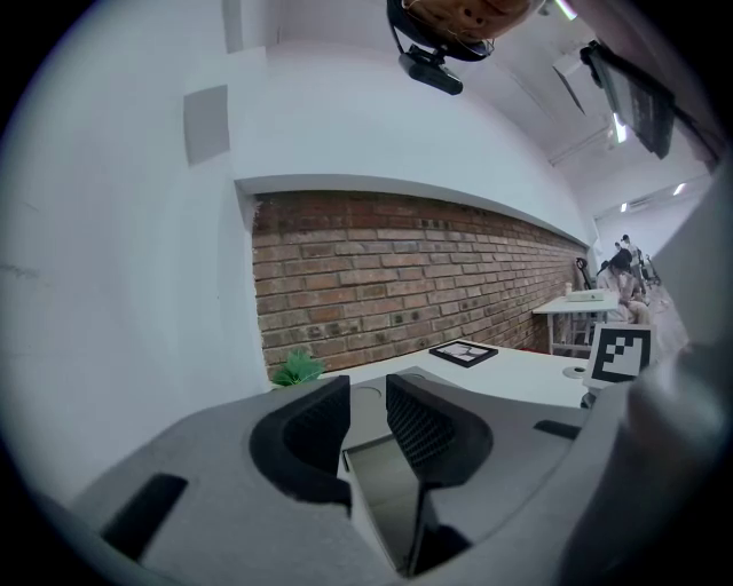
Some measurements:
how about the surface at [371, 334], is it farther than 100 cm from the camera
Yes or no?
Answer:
No.
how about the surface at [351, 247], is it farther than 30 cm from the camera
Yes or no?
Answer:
Yes.
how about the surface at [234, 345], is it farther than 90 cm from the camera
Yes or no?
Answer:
No.
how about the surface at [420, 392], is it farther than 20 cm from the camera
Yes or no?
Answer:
No.
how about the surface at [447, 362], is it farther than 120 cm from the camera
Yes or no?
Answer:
No.
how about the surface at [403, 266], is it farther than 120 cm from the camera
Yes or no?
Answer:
No.
